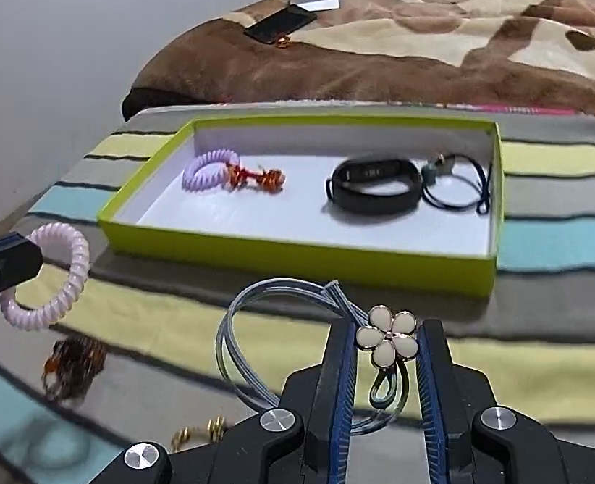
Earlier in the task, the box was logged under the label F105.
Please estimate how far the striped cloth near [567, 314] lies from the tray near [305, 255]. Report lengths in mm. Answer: 150mm.
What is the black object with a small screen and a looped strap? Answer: A fitness band
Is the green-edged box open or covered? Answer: Open
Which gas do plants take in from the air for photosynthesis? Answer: Carbon dioxide
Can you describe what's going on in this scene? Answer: A gripper is holding a grey elastic loop with a flower charm above a striped cloth. Behind it is a shallow green-edged box holding a few bands and small accessories, and a brown patterned blanket lies further back. Another coil and a few other trinkets are off to the left and near the front.
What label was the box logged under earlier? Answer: The box was logged under the label F105.
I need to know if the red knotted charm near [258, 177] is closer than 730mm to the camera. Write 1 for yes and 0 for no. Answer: 1
